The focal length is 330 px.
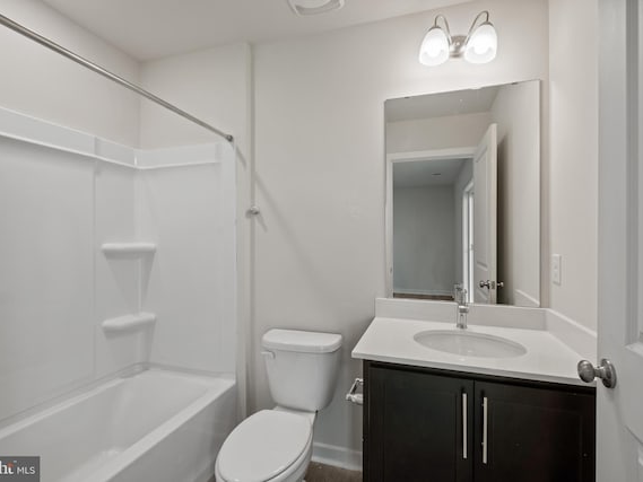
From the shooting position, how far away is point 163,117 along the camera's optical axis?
2161 millimetres

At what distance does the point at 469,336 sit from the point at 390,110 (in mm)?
1201

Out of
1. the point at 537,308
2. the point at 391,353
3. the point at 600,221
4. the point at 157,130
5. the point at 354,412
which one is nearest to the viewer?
the point at 600,221

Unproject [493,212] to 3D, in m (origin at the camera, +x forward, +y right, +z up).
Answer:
(1.62, 0.85, 0.14)

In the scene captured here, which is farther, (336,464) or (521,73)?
(336,464)

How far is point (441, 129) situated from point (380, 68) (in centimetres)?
47

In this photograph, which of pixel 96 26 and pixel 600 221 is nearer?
pixel 600 221

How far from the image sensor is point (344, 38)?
1828 millimetres

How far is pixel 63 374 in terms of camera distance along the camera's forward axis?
1.72 metres

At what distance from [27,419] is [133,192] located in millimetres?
1321

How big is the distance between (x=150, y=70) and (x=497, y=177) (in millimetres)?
2230

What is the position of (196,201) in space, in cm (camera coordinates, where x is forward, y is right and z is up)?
(208, -79, 25)

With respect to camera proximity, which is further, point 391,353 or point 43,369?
point 43,369

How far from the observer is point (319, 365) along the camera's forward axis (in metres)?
1.66

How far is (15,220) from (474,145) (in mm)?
2217

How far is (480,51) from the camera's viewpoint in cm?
150

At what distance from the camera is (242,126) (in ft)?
6.45

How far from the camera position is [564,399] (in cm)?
104

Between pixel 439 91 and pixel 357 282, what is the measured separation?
1.07 metres

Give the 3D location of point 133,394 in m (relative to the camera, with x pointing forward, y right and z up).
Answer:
(1.99, -1.13, -0.93)

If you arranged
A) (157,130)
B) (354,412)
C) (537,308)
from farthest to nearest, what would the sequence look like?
(157,130) > (354,412) > (537,308)

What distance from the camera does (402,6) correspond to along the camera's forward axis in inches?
64.6

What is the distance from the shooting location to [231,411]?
6.23 feet
